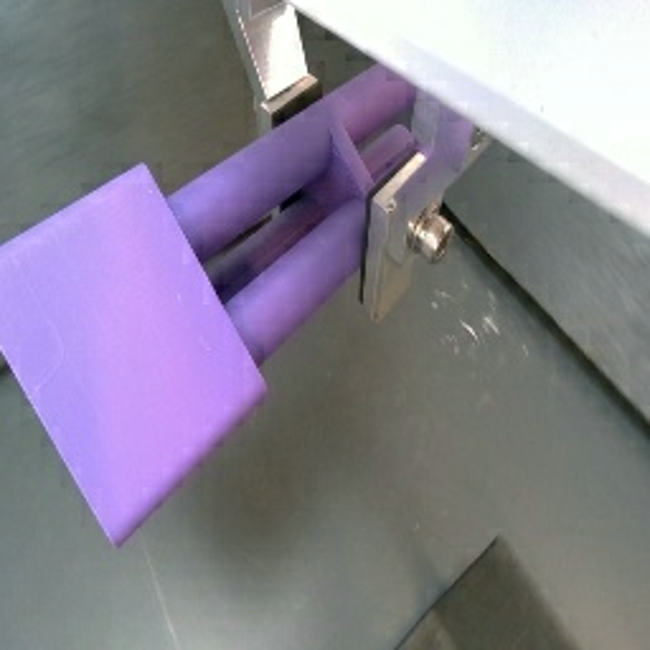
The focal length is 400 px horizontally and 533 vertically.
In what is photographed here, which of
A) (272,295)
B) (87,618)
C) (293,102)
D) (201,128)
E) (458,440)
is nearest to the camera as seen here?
(272,295)

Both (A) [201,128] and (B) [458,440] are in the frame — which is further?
(A) [201,128]

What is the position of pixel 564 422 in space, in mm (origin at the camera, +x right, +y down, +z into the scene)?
(144, 43, 229)

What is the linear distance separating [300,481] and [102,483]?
0.475 feet

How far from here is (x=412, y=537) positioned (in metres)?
0.199

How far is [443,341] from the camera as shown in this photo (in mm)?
251

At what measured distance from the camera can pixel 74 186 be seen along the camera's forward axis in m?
0.231

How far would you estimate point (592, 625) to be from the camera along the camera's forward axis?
0.603 feet

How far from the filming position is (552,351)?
251 millimetres

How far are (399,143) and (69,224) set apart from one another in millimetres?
105

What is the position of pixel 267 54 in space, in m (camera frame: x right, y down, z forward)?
(-0.015, -0.062, 0.120)

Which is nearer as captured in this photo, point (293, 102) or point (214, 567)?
point (293, 102)

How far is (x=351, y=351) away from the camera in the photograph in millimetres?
246

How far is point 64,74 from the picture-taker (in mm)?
223

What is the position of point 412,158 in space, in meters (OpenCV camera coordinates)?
(0.026, -0.035, 0.110)

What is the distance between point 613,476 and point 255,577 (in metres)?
0.196

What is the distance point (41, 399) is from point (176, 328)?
2.6 centimetres

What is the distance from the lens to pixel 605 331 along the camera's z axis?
23.2 centimetres

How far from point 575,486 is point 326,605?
0.142 m

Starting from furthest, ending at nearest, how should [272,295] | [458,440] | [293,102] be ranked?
[458,440] > [293,102] > [272,295]

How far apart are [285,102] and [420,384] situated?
0.156m

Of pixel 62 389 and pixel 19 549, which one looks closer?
pixel 62 389

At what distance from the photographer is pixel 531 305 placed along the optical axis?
0.871 ft
